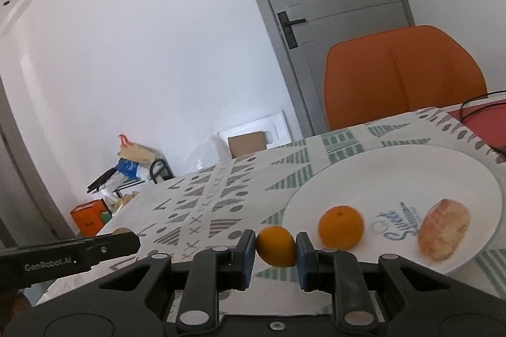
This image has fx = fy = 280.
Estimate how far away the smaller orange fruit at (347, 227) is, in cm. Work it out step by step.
Real size ≈ 4.1 cm
Edges: (317, 227), (364, 227)
Size in pixels = 364 − 317 = 47 px
Distance = focal length × real size ÷ size in pixels = 280 × 4.1 ÷ 47 = 24.4 cm
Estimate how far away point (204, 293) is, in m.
0.067
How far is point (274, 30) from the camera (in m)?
1.535
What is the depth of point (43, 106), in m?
1.867
